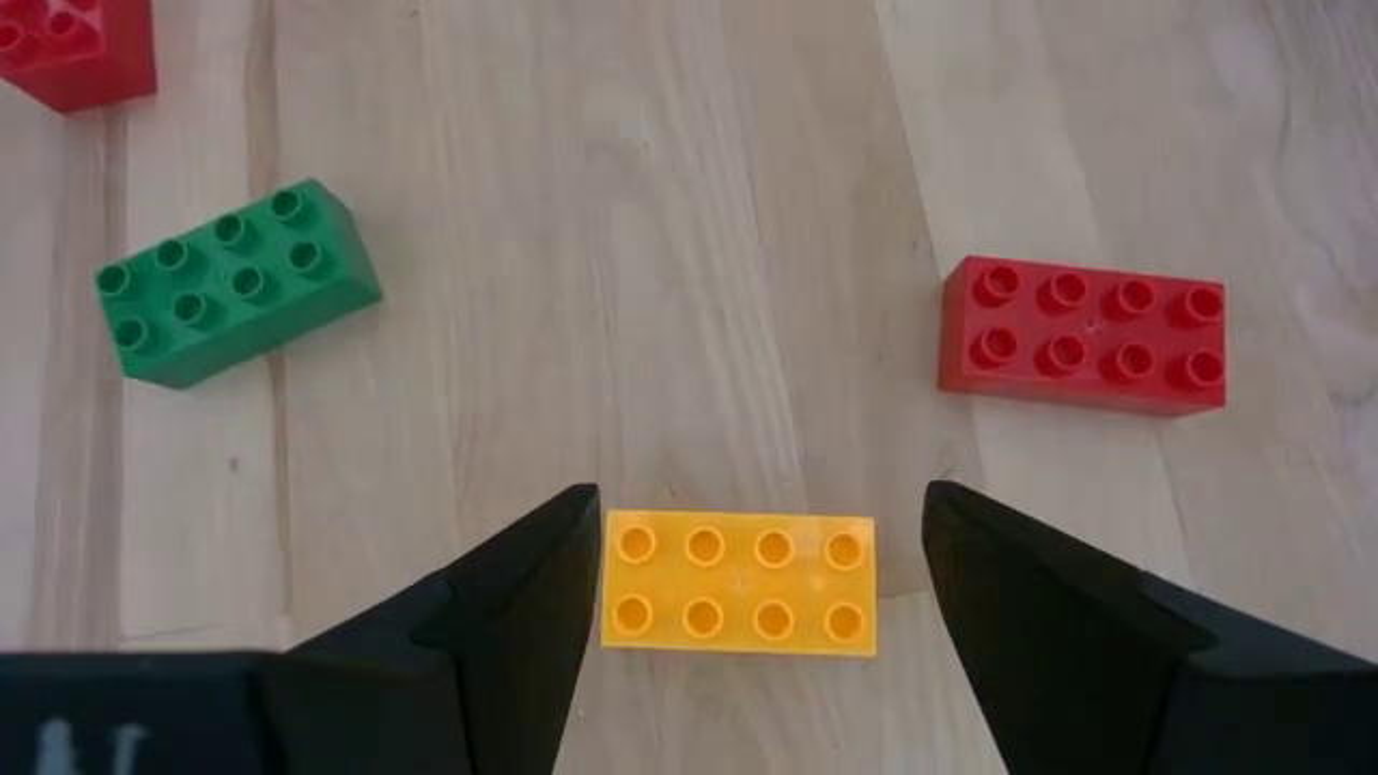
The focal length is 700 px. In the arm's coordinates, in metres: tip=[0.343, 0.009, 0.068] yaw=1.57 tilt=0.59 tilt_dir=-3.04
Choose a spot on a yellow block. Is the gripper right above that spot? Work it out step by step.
Yellow block: pixel (724, 582)
Where the gripper would land: (750, 524)
Error right in the picture ~ -0.007 m
Error up in the picture ~ -0.013 m
Picture right, in the arm's axes = (cos(yaw), sin(yaw)) = (cos(1.57), sin(1.57)) = (0.001, 1.000)
Picture up, in the arm's axes = (-sin(yaw), cos(yaw)) = (-1.000, 0.001)
Move = error right * picture right + error up * picture up = -0.007 * (0.001, 1.000) + (-0.013) * (-1.000, 0.001) = (0.013, -0.007) m
New position = tip + move = (0.343, 0.009) + (0.013, -0.007) = (0.356, 0.002) m
Distance to move = sqrt(0.013**2 + (-0.007)**2) = 0.015 m
Lined up (within 0.02 m)? 0.015 < 0.02, so yes
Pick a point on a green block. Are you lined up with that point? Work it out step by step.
Green block: pixel (265, 272)
Where the gripper would land: (750, 524)
Error right in the picture ~ -0.123 m
Error up in the picture ~ 0.063 m
Picture right, in the arm's axes = (cos(yaw), sin(yaw)) = (cos(1.57), sin(1.57)) = (0.001, 1.000)
Picture up, in the arm's axes = (-sin(yaw), cos(yaw)) = (-1.000, 0.001)
Move = error right * picture right + error up * picture up = -0.123 * (0.001, 1.000) + 0.063 * (-1.000, 0.001) = (-0.063, -0.123) m
New position = tip + move = (0.343, 0.009) + (-0.063, -0.123) = (0.280, -0.114) m
Distance to move = sqrt((-0.063)**2 + (-0.123)**2) = 0.138 m
Lined up (within 0.02 m)? 0.138 >= 0.02, so no
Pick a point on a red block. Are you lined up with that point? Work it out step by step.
Red block: pixel (1069, 334)
Where the gripper would land: (750, 524)
Error right in the picture ~ 0.077 m
Error up in the picture ~ 0.044 m
Picture right, in the arm's axes = (cos(yaw), sin(yaw)) = (cos(1.57), sin(1.57)) = (0.001, 1.000)
Picture up, in the arm's axes = (-sin(yaw), cos(yaw)) = (-1.000, 0.001)
Move = error right * picture right + error up * picture up = 0.077 * (0.001, 1.000) + 0.044 * (-1.000, 0.001) = (-0.044, 0.077) m
New position = tip + move = (0.343, 0.009) + (-0.044, 0.077) = (0.299, 0.086) m
Distance to move = sqrt((-0.044)**2 + 0.077**2) = 0.089 m
Lined up (within 0.02 m)? 0.089 >= 0.02, so no
